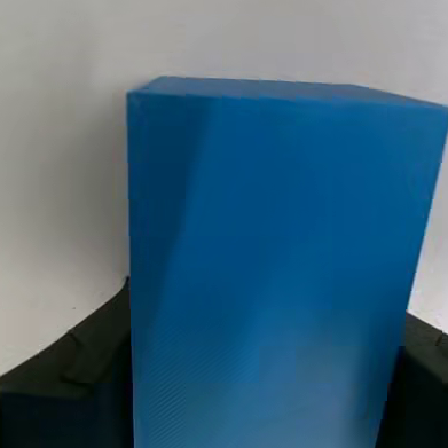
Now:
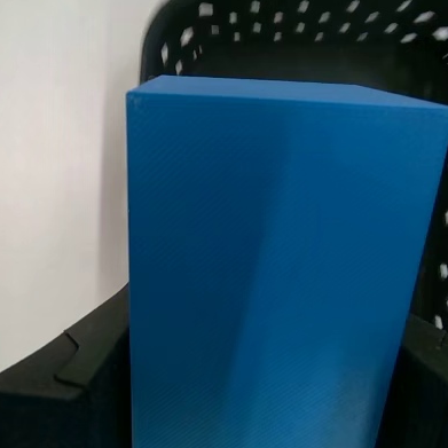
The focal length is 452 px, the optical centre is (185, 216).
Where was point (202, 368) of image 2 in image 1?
moved
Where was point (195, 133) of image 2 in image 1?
moved
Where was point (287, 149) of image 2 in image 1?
moved
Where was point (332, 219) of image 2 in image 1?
moved
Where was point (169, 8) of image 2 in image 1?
out of view
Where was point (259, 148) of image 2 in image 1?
moved
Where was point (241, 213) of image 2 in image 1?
moved
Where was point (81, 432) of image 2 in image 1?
on the gripper
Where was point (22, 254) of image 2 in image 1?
out of view
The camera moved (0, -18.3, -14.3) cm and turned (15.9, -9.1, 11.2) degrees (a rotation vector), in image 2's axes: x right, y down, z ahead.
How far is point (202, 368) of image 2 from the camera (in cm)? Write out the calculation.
Same point in image 1: it moved, so can't triangulate
Depth ≈ 6.9 cm
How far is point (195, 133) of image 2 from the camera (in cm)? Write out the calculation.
Same point in image 1: it moved, so can't triangulate
Depth ≈ 5.8 cm
